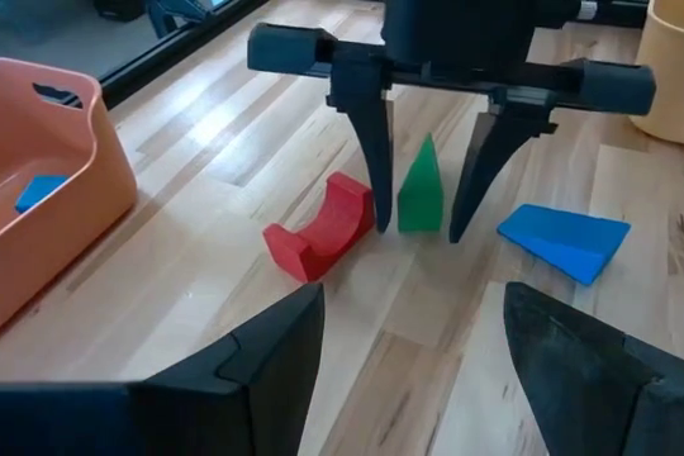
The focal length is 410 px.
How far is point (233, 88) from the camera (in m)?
0.383
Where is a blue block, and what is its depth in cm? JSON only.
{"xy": [574, 240], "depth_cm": 21.5}
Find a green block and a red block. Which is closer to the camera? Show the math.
Green block: pixel (419, 204), depth ≈ 23.5 cm
Red block: pixel (307, 251), depth ≈ 21.4 cm
Depths: 21.4 < 23.5
Closer: red block
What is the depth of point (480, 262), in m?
0.232
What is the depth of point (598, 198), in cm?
25.8
